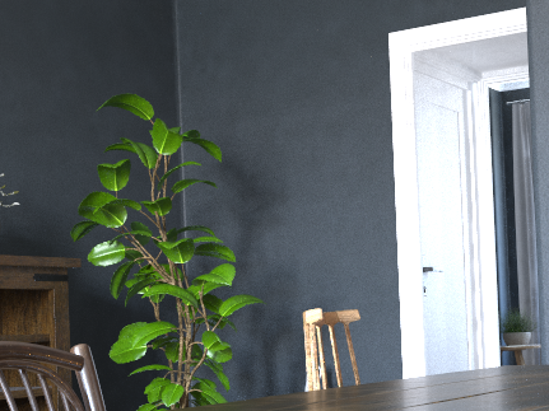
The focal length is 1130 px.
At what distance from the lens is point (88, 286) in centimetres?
572

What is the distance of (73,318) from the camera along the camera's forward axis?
560 cm

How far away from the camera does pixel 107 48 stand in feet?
19.8

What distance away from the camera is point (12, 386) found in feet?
16.8

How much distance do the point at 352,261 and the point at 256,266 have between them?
59 centimetres

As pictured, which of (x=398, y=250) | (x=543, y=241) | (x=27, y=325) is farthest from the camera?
(x=398, y=250)

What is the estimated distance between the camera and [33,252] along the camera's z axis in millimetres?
5437

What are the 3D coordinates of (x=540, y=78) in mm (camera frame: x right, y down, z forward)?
(961, -459, 4087)

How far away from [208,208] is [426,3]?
5.40 ft

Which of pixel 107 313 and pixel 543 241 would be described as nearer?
pixel 543 241

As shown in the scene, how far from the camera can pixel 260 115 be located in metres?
6.16

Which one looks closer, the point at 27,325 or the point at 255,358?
the point at 27,325

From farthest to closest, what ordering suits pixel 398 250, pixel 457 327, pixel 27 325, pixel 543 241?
pixel 457 327 → pixel 398 250 → pixel 27 325 → pixel 543 241

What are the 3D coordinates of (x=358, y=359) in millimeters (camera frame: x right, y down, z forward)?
(429, 786, 5715)

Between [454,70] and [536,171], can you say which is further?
[454,70]

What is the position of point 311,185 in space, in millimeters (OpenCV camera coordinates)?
(195, -104, 5949)

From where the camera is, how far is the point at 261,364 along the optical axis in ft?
19.8

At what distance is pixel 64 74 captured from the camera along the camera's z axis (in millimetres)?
5740

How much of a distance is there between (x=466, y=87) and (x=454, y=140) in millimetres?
347

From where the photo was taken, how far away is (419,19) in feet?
18.6

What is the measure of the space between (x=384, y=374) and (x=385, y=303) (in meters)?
0.36

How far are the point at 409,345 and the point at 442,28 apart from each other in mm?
1553

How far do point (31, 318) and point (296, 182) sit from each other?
1.64 metres
